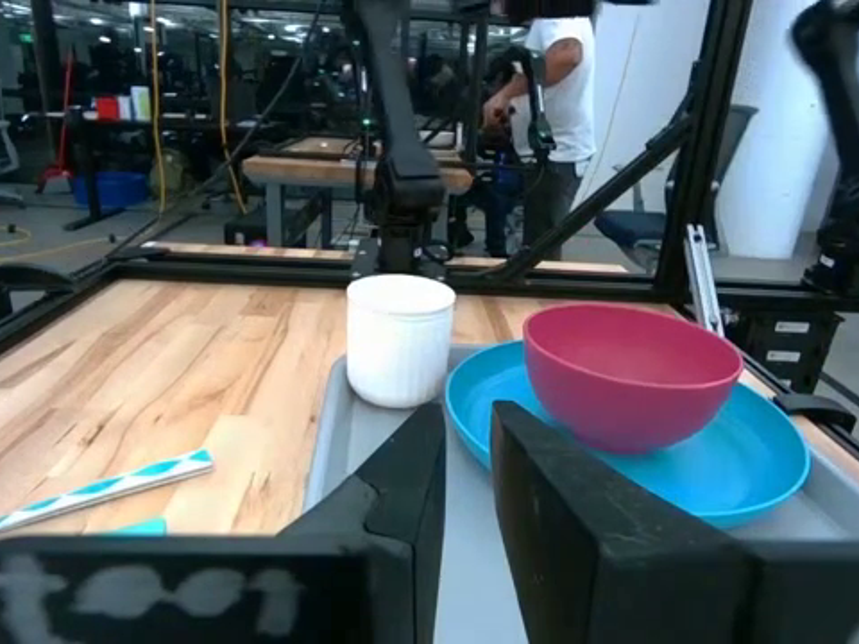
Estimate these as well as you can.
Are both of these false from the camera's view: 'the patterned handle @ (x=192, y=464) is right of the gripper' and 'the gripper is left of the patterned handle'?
yes

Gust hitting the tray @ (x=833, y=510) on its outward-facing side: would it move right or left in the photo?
left

